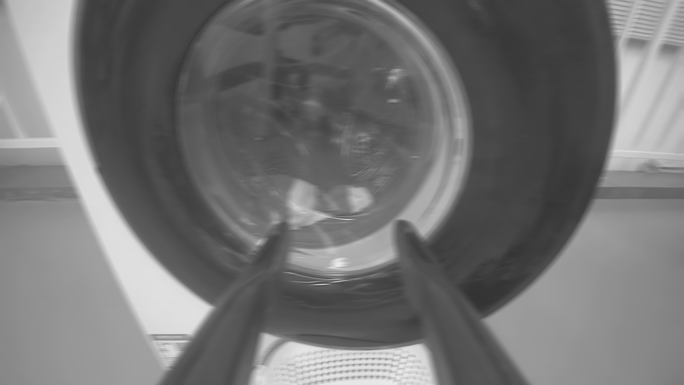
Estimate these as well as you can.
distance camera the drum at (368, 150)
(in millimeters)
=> Approximately 407 millimetres
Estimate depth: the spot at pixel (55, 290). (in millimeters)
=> Approximately 703 millimetres
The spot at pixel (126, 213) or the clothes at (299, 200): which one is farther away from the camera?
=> The clothes at (299, 200)
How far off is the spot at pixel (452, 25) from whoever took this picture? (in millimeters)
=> Approximately 256 millimetres
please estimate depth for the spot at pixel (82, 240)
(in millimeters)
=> Approximately 922 millimetres
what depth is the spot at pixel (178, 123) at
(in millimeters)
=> Approximately 310 millimetres
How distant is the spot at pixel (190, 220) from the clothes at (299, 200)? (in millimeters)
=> Approximately 177 millimetres
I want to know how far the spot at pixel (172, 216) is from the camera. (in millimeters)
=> Approximately 325 millimetres
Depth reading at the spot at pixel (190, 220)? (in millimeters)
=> Approximately 336 millimetres
